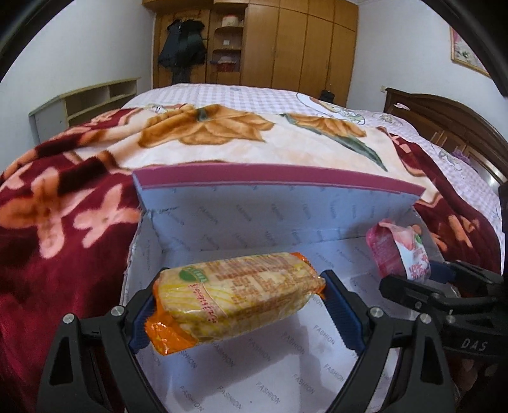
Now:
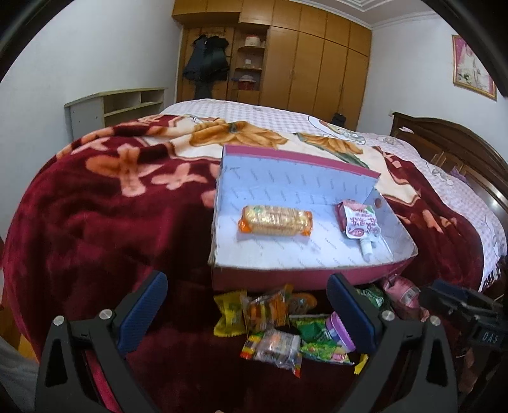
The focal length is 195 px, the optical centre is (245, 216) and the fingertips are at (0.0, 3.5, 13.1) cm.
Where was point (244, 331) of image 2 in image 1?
out of view
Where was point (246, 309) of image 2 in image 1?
out of view
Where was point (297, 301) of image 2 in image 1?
out of view
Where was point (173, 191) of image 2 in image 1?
[87, 250]
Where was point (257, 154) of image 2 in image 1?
[210, 180]
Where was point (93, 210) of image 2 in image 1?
[5, 292]
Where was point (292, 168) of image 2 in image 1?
[288, 195]
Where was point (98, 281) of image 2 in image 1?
out of view
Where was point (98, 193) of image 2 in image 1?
[9, 261]
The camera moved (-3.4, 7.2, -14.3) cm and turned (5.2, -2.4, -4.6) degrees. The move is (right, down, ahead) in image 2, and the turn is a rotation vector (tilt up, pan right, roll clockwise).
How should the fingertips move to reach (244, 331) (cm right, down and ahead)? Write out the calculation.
In image 1: out of view, so can't triangulate
Depth by eye ~ 17.1 cm
Right of the camera ~ -0.1 cm
Down from the camera ~ 11.5 cm
From the fingertips = (right, down, depth) - fingertips = (-0.1, 11.5, 17.1) - (0.0, 3.5, 13.1) = (-0.1, 8.0, 4.0) cm
Between the fingers? no
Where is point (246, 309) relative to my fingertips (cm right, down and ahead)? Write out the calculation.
In image 1: out of view, so can't triangulate
Depth by eye ~ 17.1 cm
Right of the camera ~ 0.0 cm
Down from the camera ~ 8.9 cm
From the fingertips = (right, down, depth) - fingertips = (0.0, 8.9, 17.1) - (0.0, 3.5, 13.1) = (0.0, 5.4, 4.0) cm
Between the fingers? no
